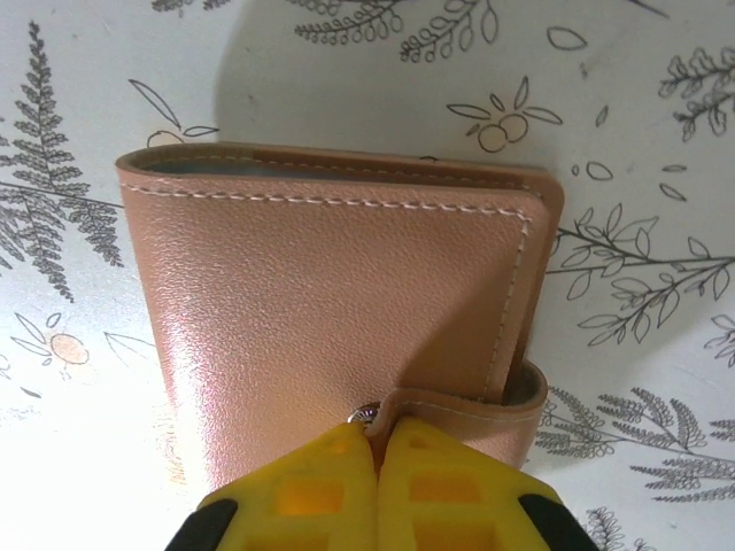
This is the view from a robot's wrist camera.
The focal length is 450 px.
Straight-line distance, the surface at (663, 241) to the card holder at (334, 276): 0.064 metres.
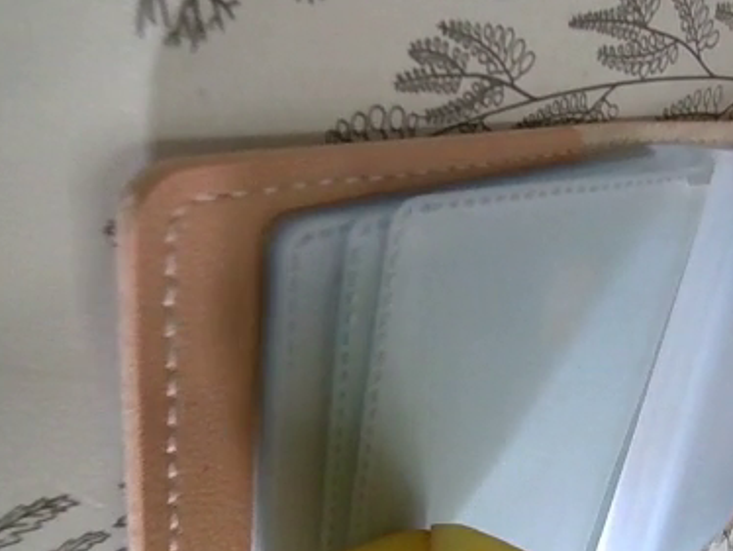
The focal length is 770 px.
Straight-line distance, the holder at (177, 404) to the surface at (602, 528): 0.100 metres.
